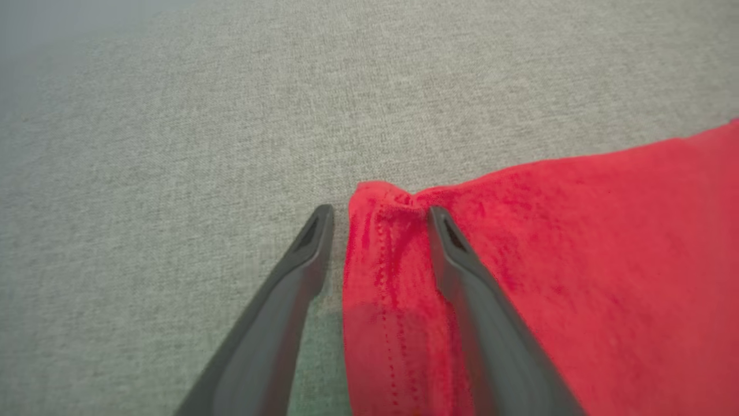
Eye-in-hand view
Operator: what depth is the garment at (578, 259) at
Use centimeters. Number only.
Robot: 8.7
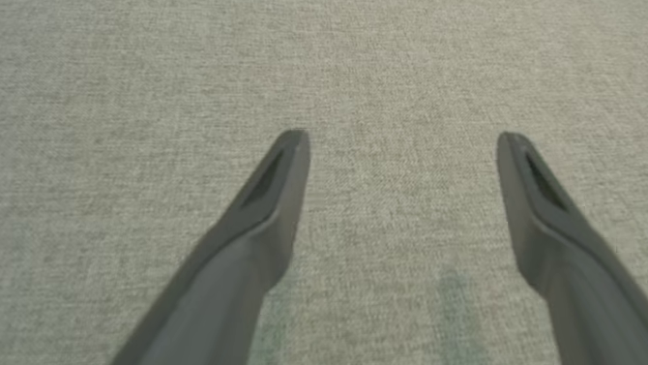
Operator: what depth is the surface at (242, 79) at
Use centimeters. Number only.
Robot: 17.7
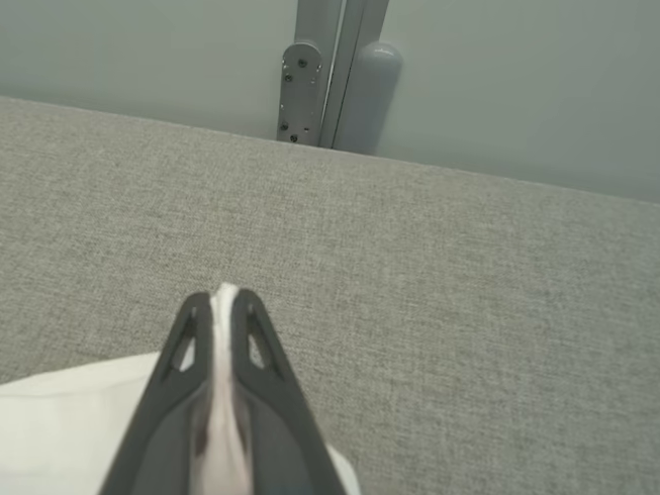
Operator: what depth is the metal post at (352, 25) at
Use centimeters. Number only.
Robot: 44.9
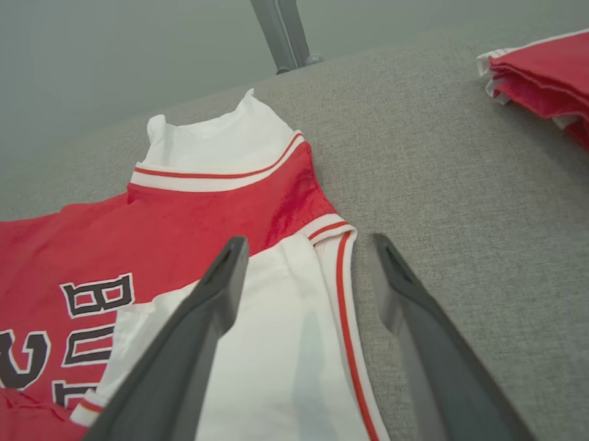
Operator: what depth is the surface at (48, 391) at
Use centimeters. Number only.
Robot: 18.2
